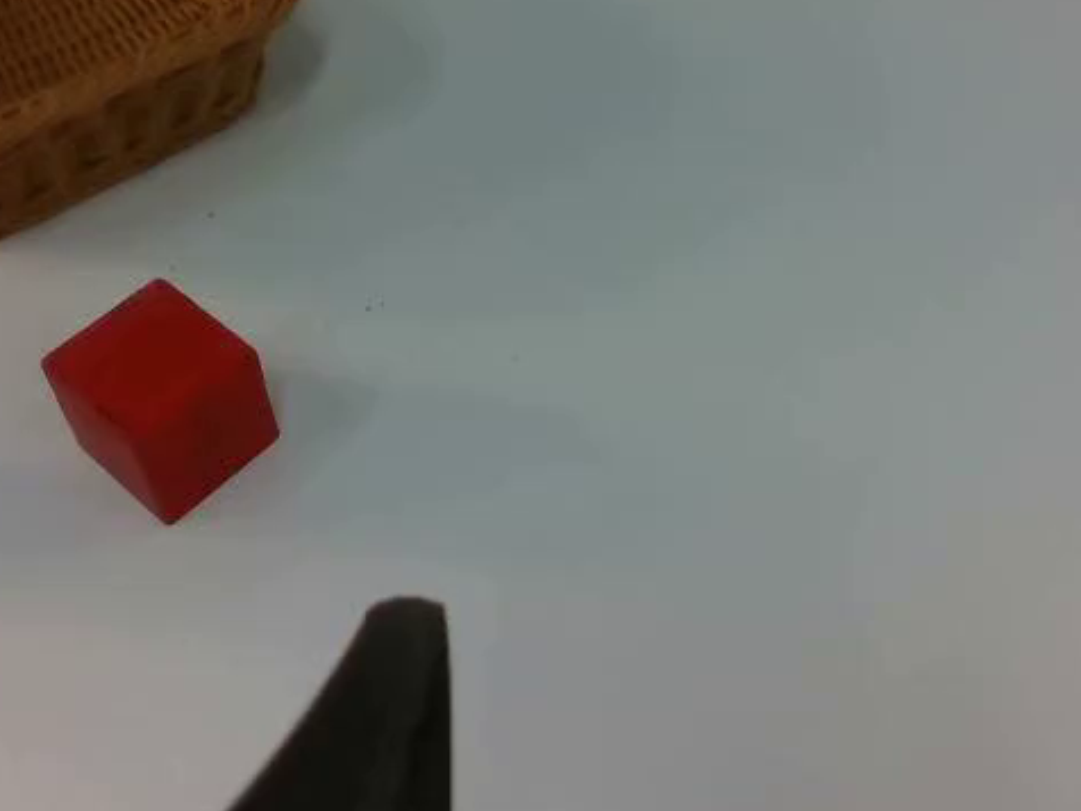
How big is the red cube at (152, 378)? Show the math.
Real span ≈ 6.7 cm
Edges: (102, 316), (231, 475)
Span in pixels = √((231 - 102)² + (475 - 316)²) = 205 px
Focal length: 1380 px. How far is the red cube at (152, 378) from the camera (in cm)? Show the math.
Depth = focal length × real span / span in pixels = 1380 × 6.7 / 205 = 45.1 cm
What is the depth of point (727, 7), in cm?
61.7
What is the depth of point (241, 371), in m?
0.437
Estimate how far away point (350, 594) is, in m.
0.437
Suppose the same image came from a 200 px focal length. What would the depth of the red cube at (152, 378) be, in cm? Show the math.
Depth = focal length × real span / span in pixels = 200 × 6.7 / 205 = 6.5 cm
